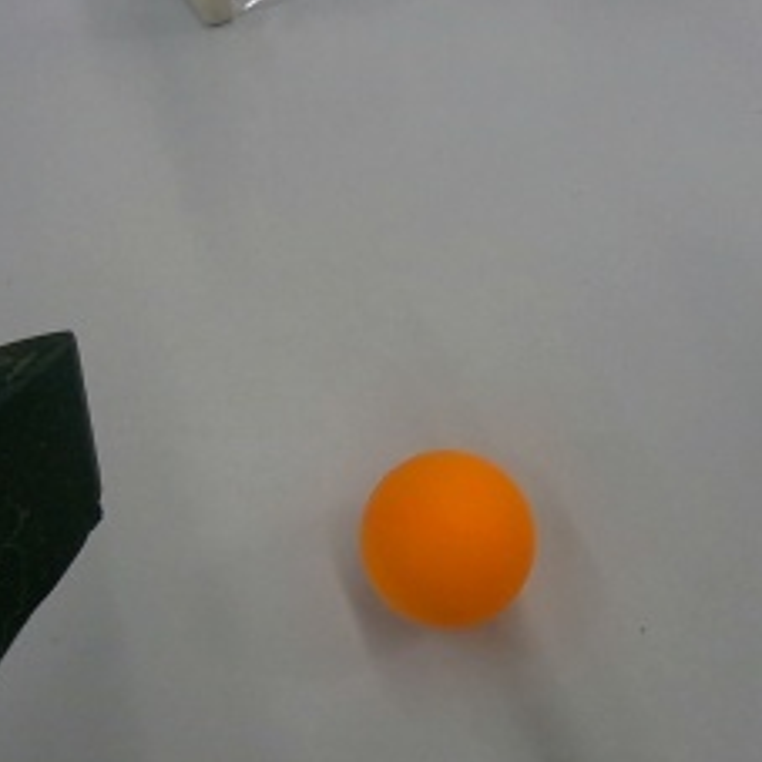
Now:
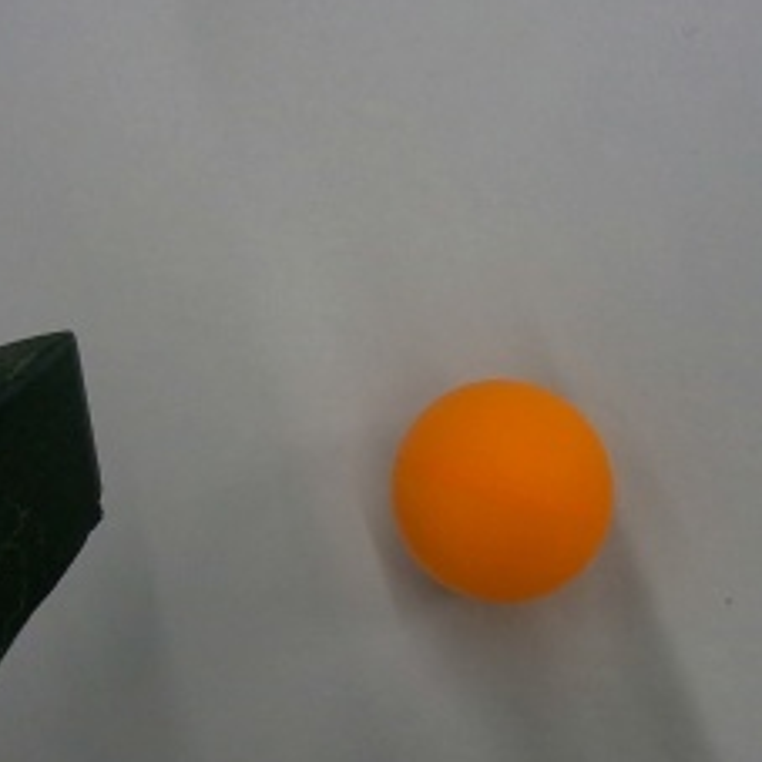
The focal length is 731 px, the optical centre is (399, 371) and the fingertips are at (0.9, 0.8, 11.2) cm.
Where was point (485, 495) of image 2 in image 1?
[434, 533]
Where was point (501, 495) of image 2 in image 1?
[447, 533]
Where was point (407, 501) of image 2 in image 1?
[373, 544]
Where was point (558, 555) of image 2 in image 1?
[494, 582]
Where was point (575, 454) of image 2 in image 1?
[508, 508]
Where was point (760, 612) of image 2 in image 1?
[673, 638]
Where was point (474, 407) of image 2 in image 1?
[427, 470]
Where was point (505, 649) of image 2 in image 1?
[454, 679]
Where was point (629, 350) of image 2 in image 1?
[550, 430]
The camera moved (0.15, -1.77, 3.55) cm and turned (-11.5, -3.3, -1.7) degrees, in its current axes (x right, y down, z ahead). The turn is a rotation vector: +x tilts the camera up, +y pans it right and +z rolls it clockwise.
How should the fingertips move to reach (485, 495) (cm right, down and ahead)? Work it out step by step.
Match in image 1: (434, 533)
Lens distortion: small
With the camera's turn undone = (434, 533) rotated by (11.5, 3.3, 1.7) degrees = (473, 386)
Disparity in y = 386 - 495 = -109 px
Pixels from centre = 386 - 371 = 15 px
Depth = (focal length * move down - pixels from centre * move ahead) / disparity = (731 * (-1.77) - 15 * 3.55) / (-109) = (-1293.87 - 53.25) / (-109) = -1347.12 / (-109) = 12.4 cm
Right of the camera = (x - centre x) * depth / focal length = (485 - 399) * 12.4 / 731 = 1.5 cm
Down from the camera = (y - centre y) * depth / focal length = (495 - 371) * 12.4 / 731 = 2.1 cm
Offset = (right, down, depth) - fingertips = (1.5, 2.1, 12.4) - (0.9, 0.8, 11.2) = (0.6, 1.3, 1.2) cm
Is that point where the fingertips would close? maybe
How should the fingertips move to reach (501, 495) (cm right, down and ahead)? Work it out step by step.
Match in image 1: (447, 533)
Lens distortion: small
With the camera's turn undone = (447, 533) rotated by (11.5, 3.3, 1.7) degrees = (485, 386)
Disparity in y = 386 - 495 = -109 px
Pixels from centre = 386 - 371 = 15 px
Depth = (focal length * move down - pixels from centre * move ahead) / disparity = (731 * (-1.77) - 15 * 3.55) / (-109) = (-1293.87 - 53.25) / (-109) = -1347.12 / (-109) = 12.4 cm
Right of the camera = (x - centre x) * depth / focal length = (501 - 399) * 12.4 / 731 = 1.7 cm
Down from the camera = (y - centre y) * depth / focal length = (495 - 371) * 12.4 / 731 = 2.1 cm
Offset = (right, down, depth) - fingertips = (1.7, 2.1, 12.4) - (0.9, 0.8, 11.2) = (0.8, 1.3, 1.2) cm
Is that point where the fingertips would close? maybe
